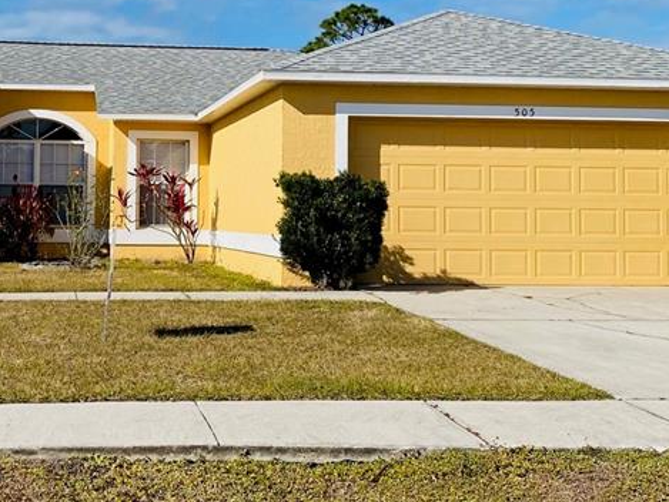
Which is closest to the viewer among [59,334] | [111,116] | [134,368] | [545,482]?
[545,482]

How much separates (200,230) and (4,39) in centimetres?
895

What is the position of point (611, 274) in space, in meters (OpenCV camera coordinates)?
(4.13, 0.30, 14.20)

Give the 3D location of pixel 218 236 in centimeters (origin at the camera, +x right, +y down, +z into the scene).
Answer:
(-230, -30, 1692)

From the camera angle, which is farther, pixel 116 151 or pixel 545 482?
pixel 116 151

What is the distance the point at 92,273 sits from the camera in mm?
14763

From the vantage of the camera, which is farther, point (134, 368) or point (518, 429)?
point (134, 368)

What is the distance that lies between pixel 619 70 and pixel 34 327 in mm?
9969

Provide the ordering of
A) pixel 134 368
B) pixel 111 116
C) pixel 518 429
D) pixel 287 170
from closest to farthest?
pixel 518 429 < pixel 134 368 < pixel 287 170 < pixel 111 116

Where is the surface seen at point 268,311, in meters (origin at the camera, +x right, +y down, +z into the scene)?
(-0.79, 0.70, 10.17)

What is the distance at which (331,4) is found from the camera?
39.3 m

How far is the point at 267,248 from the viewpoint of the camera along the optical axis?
1380 cm

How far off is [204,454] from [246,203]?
10.5 m

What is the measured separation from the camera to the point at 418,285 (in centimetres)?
1336

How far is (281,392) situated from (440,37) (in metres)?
9.97

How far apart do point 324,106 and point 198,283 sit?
3366mm

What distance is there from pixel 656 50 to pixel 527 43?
2115 mm

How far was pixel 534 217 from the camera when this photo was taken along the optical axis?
13.9 m

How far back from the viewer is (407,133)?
529 inches

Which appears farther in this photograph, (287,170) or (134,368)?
(287,170)

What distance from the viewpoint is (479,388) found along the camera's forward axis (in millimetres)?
6644

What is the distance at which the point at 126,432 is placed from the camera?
5.04m

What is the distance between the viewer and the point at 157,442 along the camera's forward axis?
486 centimetres
